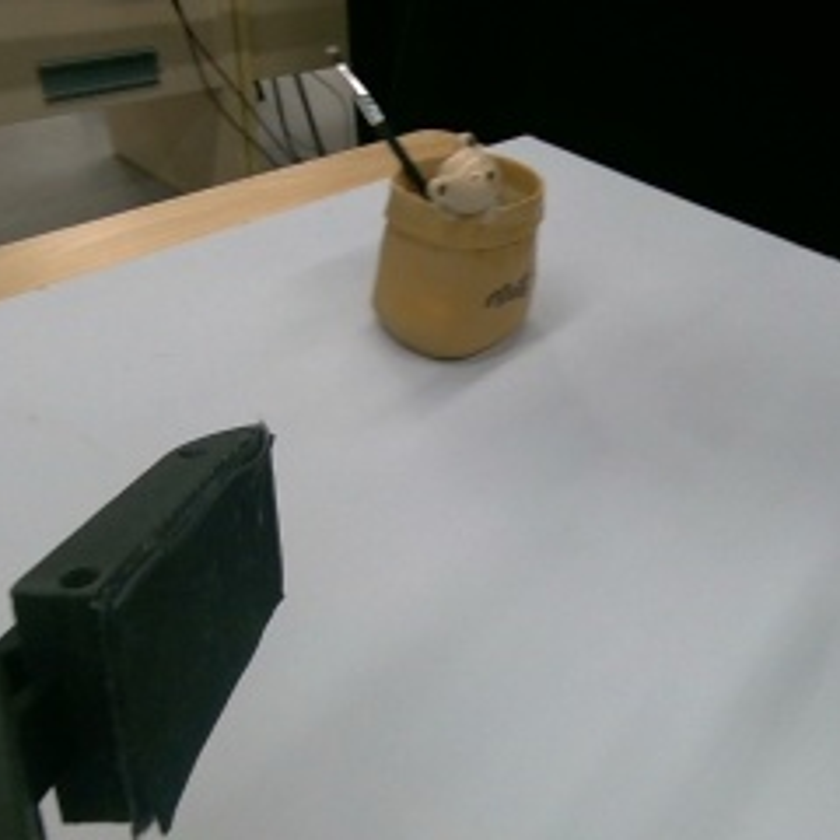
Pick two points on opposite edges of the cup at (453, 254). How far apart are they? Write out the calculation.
Physical span ≈ 7.2 cm
Endpoints: (384, 244), (532, 267)
Span in pixels = √((532 − 384)² + (267 − 244)²) = 150 px
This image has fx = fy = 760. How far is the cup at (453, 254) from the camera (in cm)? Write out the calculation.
Distance = focal length × physical span / span in pixels = 760 × 7.2 / 150 = 36.5 cm
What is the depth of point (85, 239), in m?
0.465
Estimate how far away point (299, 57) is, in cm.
149.1
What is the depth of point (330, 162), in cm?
59.9
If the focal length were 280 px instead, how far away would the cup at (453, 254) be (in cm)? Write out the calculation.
Distance = focal length × physical span / span in pixels = 280 × 7.2 / 150 = 13.4 cm
